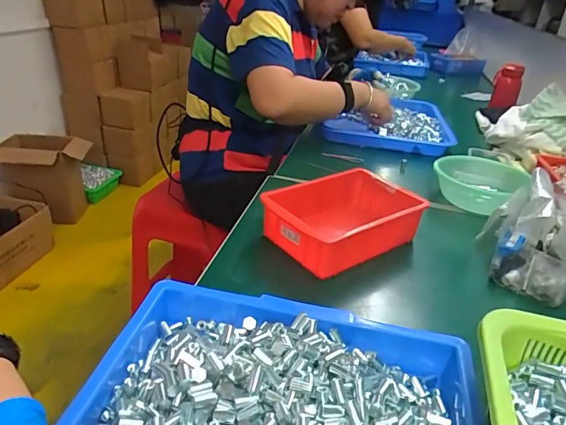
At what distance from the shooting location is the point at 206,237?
1.134m

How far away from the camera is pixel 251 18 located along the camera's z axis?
88.3 cm

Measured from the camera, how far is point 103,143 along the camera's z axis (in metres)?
2.515

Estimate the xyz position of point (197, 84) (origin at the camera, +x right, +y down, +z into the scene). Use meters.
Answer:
(-0.201, -0.302, 1.028)

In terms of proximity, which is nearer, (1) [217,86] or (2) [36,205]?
(1) [217,86]

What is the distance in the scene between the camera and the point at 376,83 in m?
1.113

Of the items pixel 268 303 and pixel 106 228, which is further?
pixel 106 228

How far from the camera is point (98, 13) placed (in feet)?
7.737

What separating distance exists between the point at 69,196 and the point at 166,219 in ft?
3.614

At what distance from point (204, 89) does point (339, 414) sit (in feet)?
2.858

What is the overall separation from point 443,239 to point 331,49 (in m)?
1.450

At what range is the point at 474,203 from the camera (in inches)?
28.01

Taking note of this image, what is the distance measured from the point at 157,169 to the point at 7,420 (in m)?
2.342

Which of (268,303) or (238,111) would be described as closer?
(268,303)

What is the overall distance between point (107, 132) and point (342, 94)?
1970mm

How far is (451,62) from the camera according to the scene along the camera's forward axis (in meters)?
1.788

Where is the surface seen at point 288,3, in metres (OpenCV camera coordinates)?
(0.013, -0.466, 0.970)

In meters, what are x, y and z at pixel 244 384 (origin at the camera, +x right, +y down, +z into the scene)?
(-0.028, 0.125, 0.311)

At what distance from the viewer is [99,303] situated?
1694 millimetres

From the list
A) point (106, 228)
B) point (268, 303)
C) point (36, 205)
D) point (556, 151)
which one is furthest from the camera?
point (106, 228)

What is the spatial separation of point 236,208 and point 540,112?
69.3 centimetres

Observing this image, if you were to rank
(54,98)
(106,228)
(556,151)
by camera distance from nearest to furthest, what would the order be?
(556,151) → (106,228) → (54,98)

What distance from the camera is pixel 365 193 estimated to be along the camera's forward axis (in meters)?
0.636
